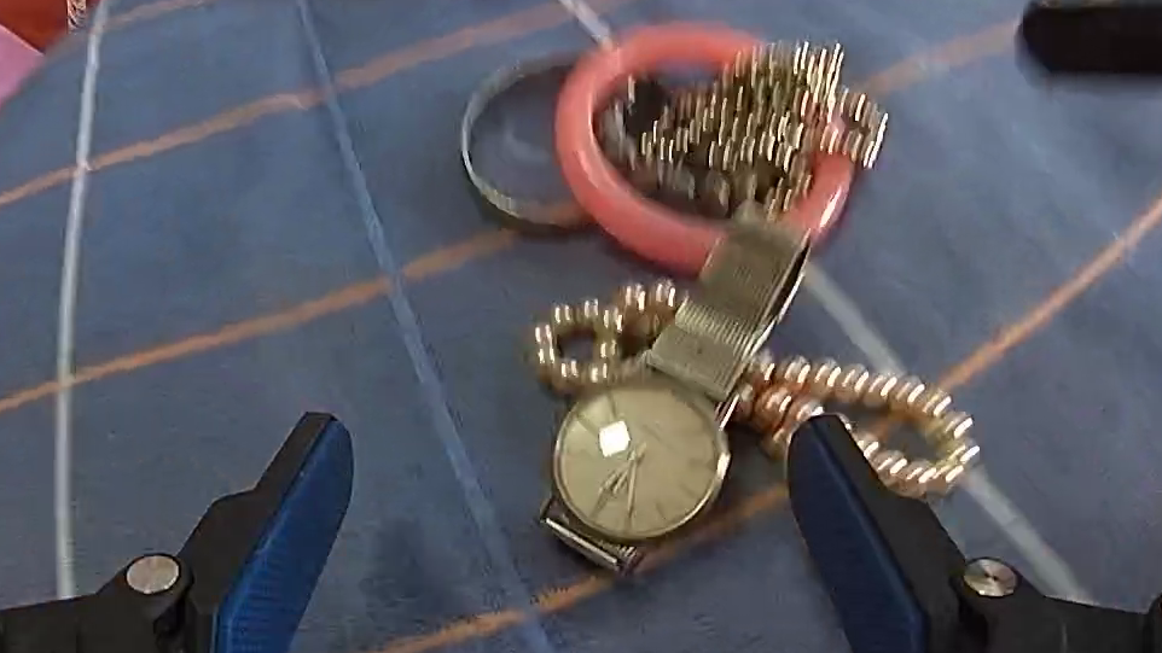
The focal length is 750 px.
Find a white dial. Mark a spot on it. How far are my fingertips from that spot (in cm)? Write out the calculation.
Where the fingertips would meet: at (566, 423), depth ≈ 13.1 cm
White dial: at (635, 456), depth ≈ 12.9 cm
Forward = object depth - fingertip depth = 12.9 - 13.1 = -0.2 cm
Right of the fingertips ≈ 1.2 cm
Down from the fingertips ≈ 0.6 cm
Distance = √(forward² + right² + down²) = √((-0.2)² + 1.2² + 0.6²) = 1.4 cm
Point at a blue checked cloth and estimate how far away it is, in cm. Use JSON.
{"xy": [220, 228], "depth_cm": 19.2}
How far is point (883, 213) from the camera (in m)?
0.182
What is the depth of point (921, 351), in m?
0.153
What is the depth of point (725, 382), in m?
0.135
